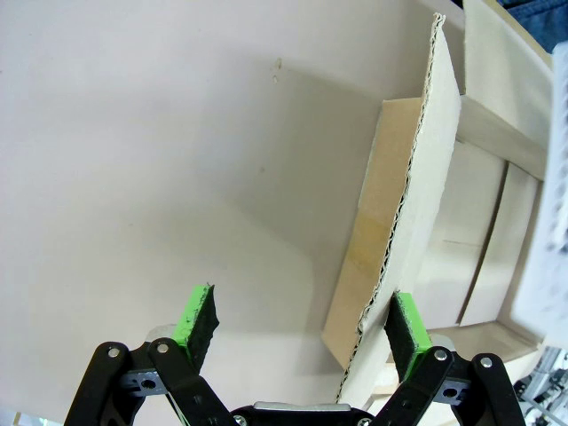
Report the depth value at the spot at pixel (400,77). A rough figure will do.
=> It's roughly 0.29 m from the lens.
From this vantage point, how far off is the spot at pixel (126,137)? A rough figure will do.
=> It's roughly 0.23 m from the lens.
dist the spot at pixel (271,39) to the spot at pixel (97,326)? A rough figure will do.
=> ~0.30 m
Compared with the spot at pixel (217,20), is the spot at pixel (387,86) closer to the camera? (Y/N)
=> N.
Estimate how far from the lens the spot at pixel (97,326) is. A rough figure will do.
=> Roughly 0.25 m.
How far into the scene is the spot at pixel (271,39), counting from the camera? A rough figure will do.
=> 0.24 m.
